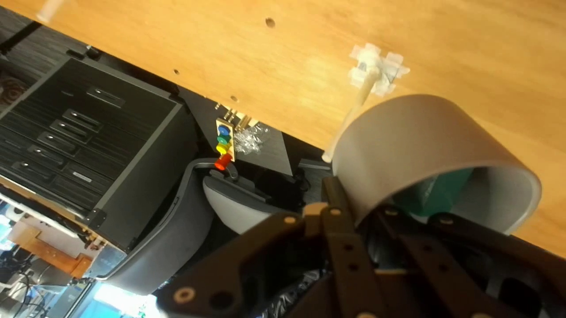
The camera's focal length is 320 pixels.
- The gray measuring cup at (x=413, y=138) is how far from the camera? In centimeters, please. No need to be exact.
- approx. 14 centimeters
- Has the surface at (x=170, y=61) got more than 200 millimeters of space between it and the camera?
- yes
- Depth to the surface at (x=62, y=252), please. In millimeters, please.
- approx. 1621 millimeters
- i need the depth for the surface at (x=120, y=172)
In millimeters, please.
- approx. 1378 millimeters
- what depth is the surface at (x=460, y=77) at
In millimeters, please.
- approx. 250 millimeters
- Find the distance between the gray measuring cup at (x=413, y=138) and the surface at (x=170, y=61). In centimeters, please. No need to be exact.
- approx. 34 centimeters
